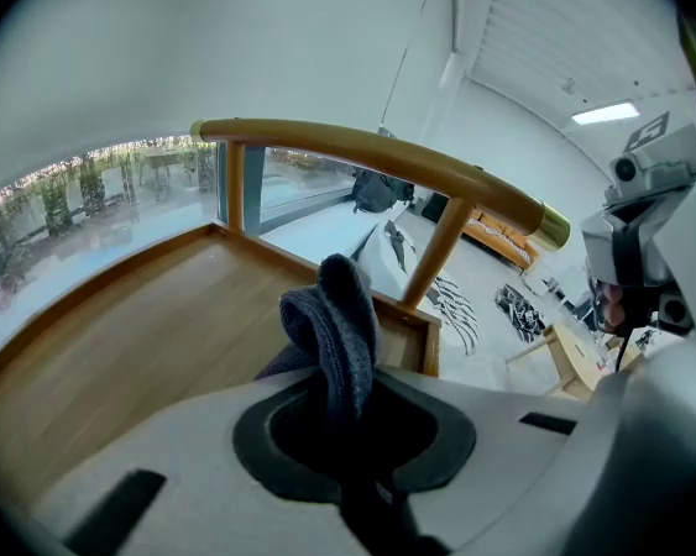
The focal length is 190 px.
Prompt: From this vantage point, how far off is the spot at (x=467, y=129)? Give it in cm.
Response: 229.0cm

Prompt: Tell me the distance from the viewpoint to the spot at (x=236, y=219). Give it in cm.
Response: 20.8cm

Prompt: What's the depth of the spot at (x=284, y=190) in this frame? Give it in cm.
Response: 84.9cm

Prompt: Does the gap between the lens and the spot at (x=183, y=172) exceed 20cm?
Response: yes

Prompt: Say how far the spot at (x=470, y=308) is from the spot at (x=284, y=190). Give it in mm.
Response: 1351mm

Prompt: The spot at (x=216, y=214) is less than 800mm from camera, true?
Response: yes

